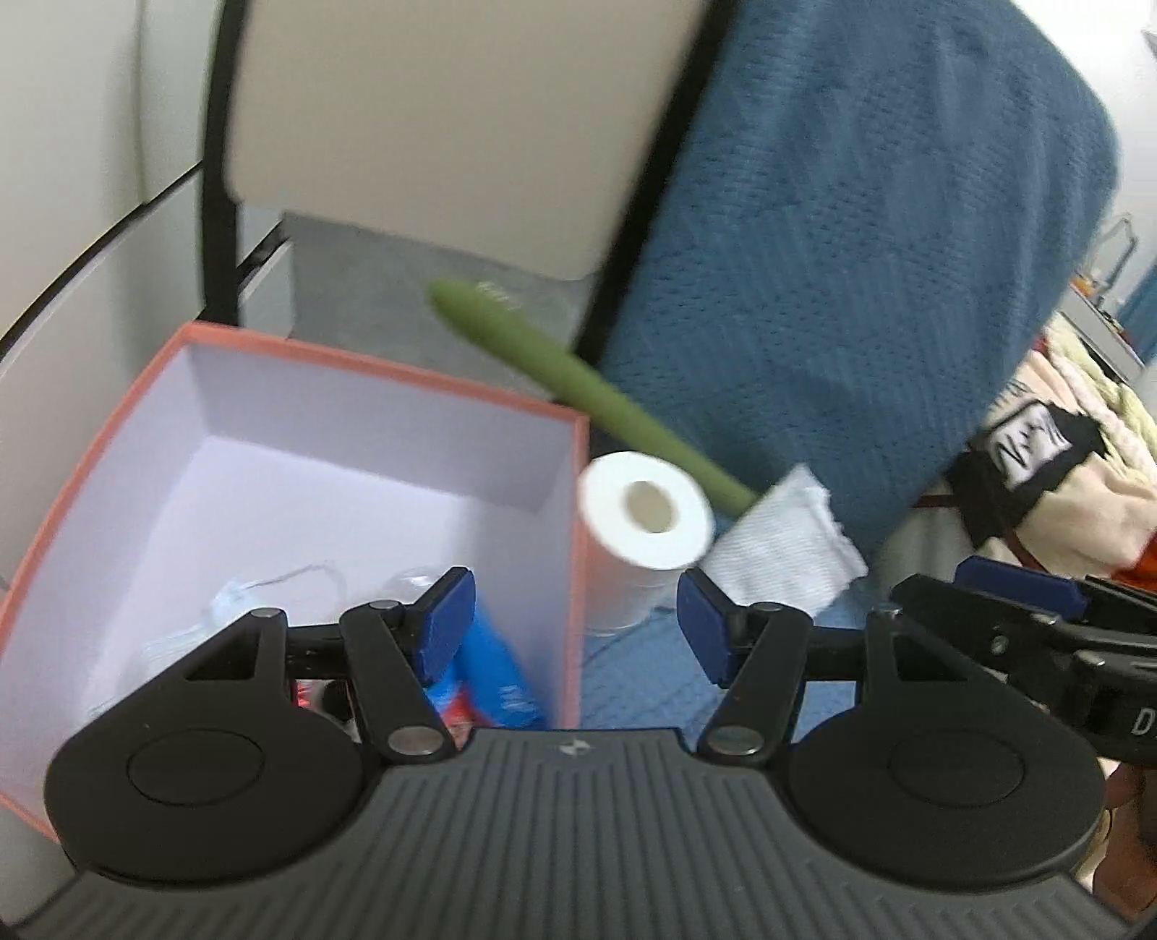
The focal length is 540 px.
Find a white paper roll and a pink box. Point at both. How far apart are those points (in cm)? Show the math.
White paper roll: pixel (649, 520), depth: about 36.3 cm
Pink box: pixel (251, 455), depth: about 39.0 cm
Difference across the image: about 32.2 cm
Depth difference = 39.0 - 36.3 = 2.7 cm
Straight-line distance = sqrt(difference across the image^2 + depth difference^2) = sqrt(32.2^2 + 2.7^2) = 32.3 cm
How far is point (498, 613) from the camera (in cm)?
38.5
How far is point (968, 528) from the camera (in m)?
0.415
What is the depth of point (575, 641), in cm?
26.7
